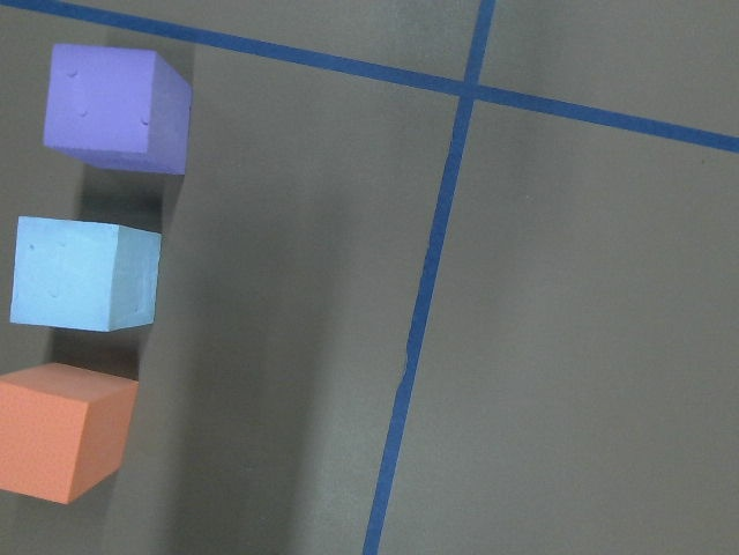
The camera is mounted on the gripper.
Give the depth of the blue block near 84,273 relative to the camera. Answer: About 0.304 m.
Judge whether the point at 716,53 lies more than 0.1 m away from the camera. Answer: Yep.
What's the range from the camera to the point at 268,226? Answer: About 0.366 m.
